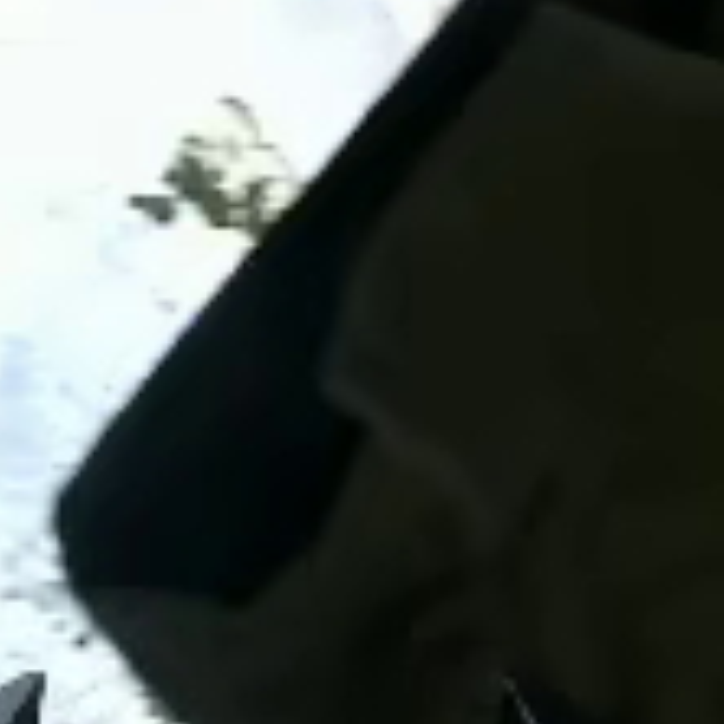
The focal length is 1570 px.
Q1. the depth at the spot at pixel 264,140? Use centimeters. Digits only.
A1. 26.6

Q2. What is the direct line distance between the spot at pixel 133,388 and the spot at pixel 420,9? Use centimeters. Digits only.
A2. 8.6

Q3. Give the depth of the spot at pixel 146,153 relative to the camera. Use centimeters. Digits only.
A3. 25.2

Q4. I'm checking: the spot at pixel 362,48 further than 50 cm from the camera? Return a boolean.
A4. False

